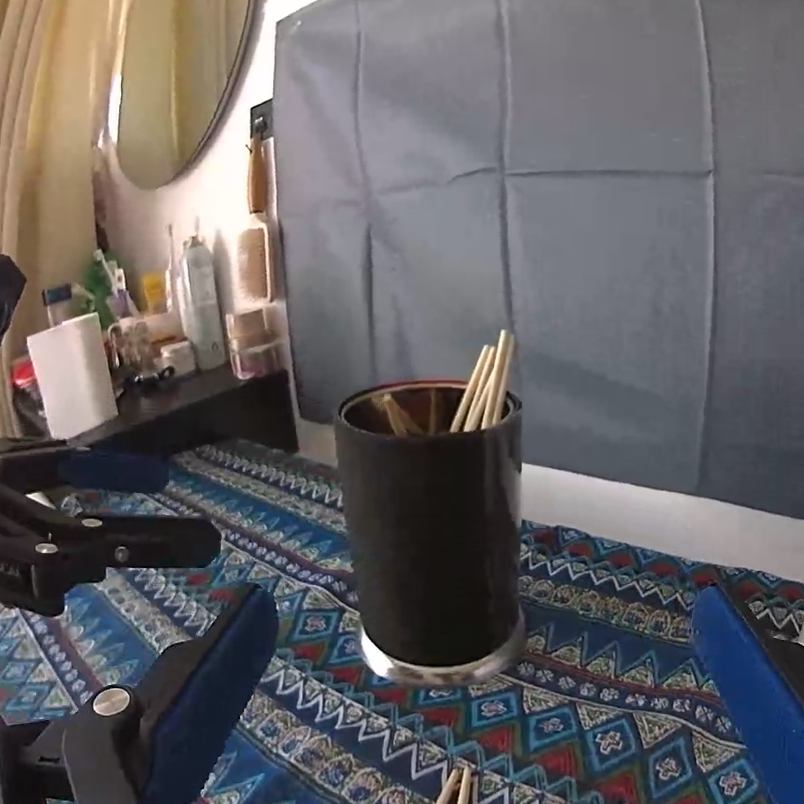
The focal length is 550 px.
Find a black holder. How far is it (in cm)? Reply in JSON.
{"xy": [428, 505], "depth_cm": 27.3}
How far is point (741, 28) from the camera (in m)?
0.329
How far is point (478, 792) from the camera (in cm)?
23.6
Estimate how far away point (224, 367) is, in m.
0.823
